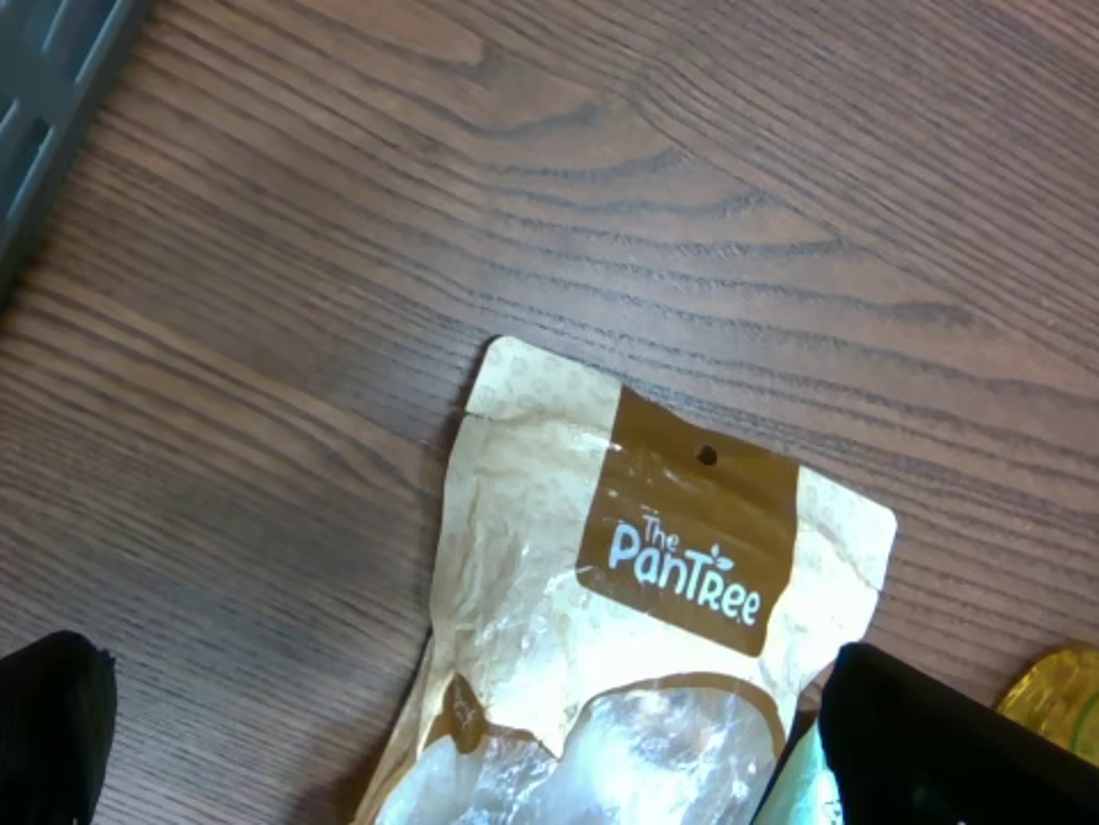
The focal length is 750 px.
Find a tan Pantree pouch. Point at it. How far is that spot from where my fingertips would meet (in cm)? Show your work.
Where the fingertips would meet: pixel (449, 678), depth ≈ 9.5 cm
Tan Pantree pouch: pixel (662, 562), depth ≈ 21.4 cm
Forward = object depth − fingertip depth = 21.4 − 9.5 = 11.9 cm
Right of the fingertips ≈ 6.0 cm
Down from the fingertips ≈ 0.9 cm
Straight-line distance = √(forward² + right² + down²) = √(11.9² + 6.0² + 0.9²) = 13.4 cm
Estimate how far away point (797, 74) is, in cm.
23.8
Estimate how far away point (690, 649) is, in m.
0.217
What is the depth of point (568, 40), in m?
0.231
